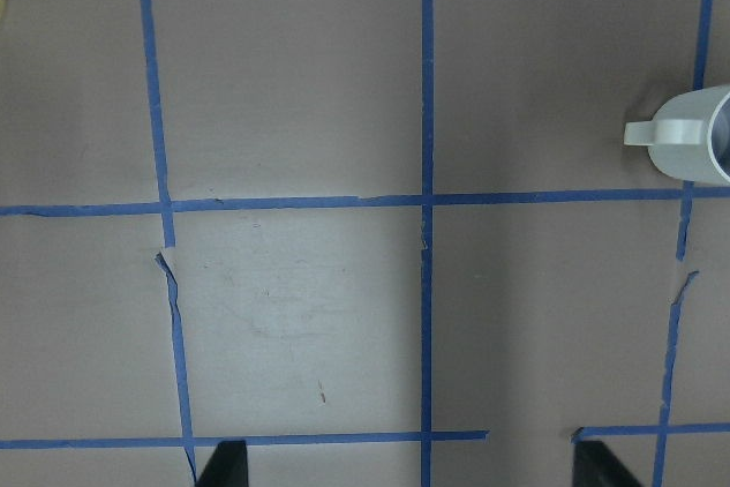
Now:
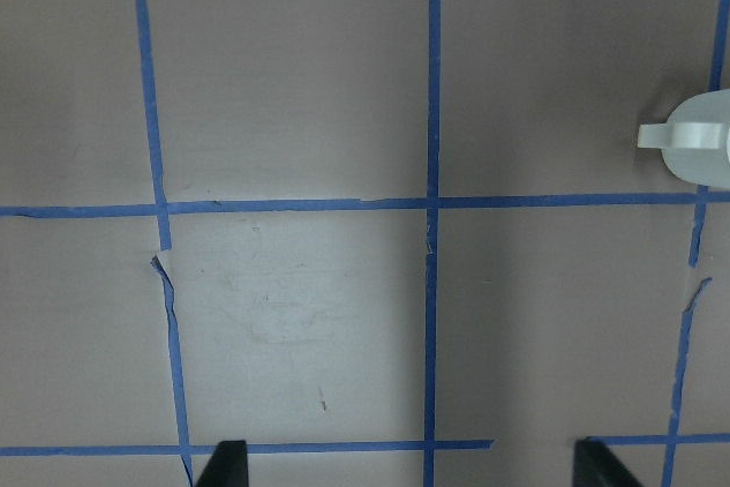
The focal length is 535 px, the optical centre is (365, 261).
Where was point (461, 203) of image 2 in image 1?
[455, 200]
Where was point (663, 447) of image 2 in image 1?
[654, 437]
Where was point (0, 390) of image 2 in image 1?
[8, 385]
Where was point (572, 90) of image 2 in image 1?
[561, 90]
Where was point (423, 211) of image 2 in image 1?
[419, 208]
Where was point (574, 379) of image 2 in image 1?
[567, 370]
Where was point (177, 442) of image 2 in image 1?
[180, 434]
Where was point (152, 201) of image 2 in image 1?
[157, 199]
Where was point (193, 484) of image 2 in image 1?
[195, 477]
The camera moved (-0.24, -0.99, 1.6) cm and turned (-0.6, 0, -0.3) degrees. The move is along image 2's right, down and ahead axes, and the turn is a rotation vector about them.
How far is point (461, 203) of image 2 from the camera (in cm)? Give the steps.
Match in image 1: (455, 200)
Lens distortion: small
With the camera's turn undone = (455, 200) rotated by (0.6, 0, 0.3) degrees = (455, 195)
Disparity in y = 195 − 203 = -8 px, too small to triangulate
Estimated depth ≈ 47.9 cm
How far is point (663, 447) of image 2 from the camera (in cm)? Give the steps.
Match in image 1: (654, 437)
Lens distortion: small
With the camera's turn undone = (654, 437) rotated by (0.6, 0, 0.3) degrees = (652, 432)
Disparity in y = 432 − 447 = -15 px
Pixels from centre = 432 − 261 = 171 px
Depth = (focal length × move down − pixels from centre × move ahead) / disparity = (535 × (-0.99) − 171 × 1.6) / (-15) = (-529.65 − 273.6) / (-15) = -803.25 / (-15) = 53.5 cm
